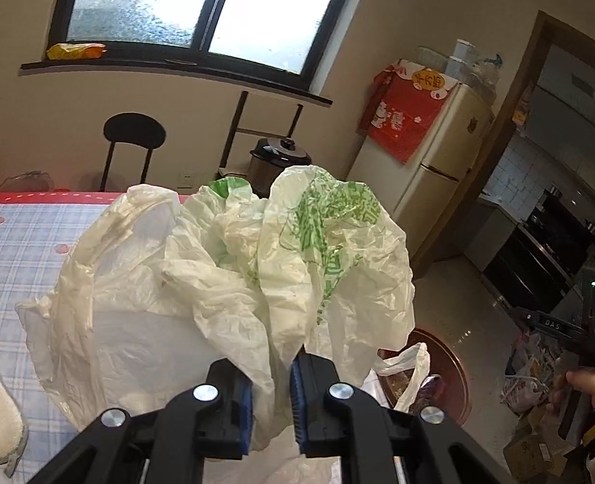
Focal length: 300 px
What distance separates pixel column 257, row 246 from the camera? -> 11.2cm
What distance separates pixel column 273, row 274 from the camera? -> 10.5cm
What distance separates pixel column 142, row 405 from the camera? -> 8.8cm
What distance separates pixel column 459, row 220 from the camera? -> 193.3cm
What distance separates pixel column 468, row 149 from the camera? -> 145.2cm
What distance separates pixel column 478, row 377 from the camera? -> 159.9cm
